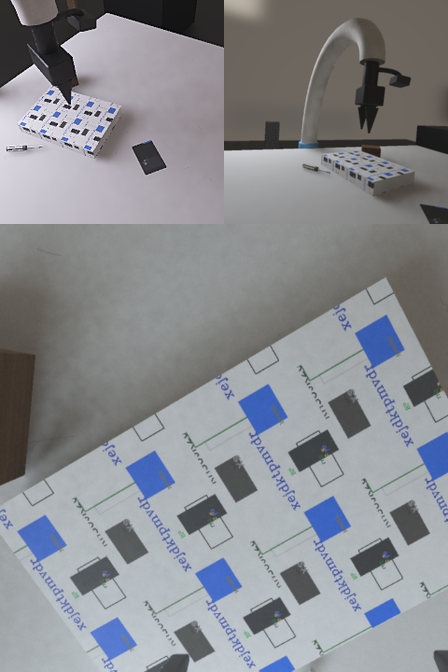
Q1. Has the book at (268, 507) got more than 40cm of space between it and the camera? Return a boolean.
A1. False

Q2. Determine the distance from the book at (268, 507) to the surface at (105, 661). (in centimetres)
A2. ~12.5cm

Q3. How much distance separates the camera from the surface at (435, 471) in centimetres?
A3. ~22.6cm

